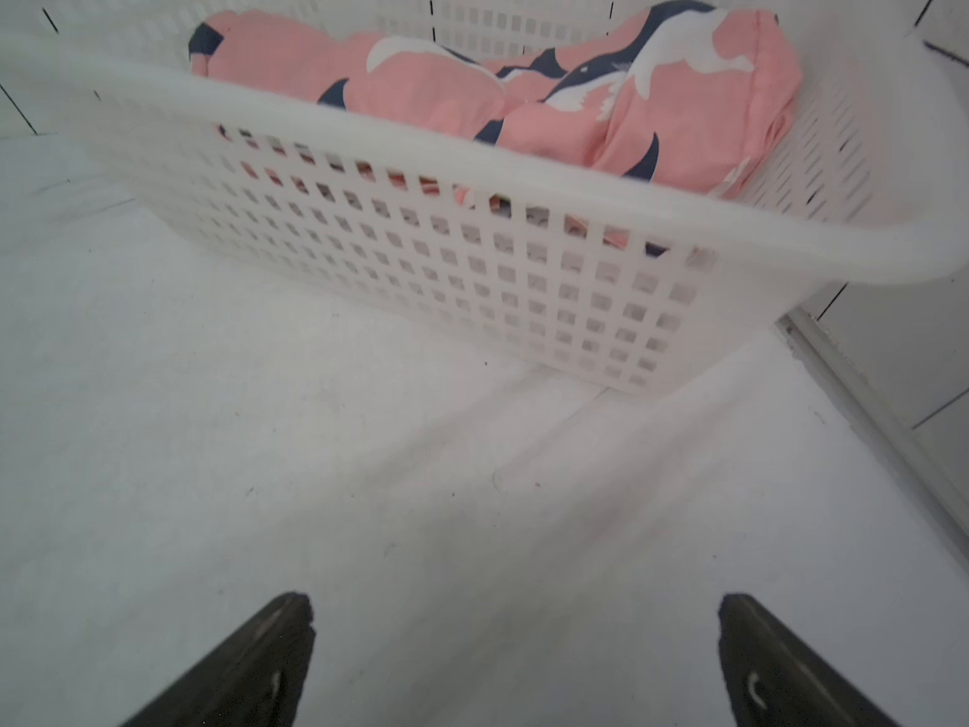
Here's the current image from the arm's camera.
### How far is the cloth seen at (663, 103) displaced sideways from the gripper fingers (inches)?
Right: 2.5 in

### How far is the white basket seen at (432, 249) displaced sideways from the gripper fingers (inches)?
Left: 1.3 in

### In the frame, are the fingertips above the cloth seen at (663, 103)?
No

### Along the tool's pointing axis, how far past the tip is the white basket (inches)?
~3.7 in

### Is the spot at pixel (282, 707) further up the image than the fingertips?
No

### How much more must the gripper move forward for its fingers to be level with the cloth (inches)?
~6.5 in

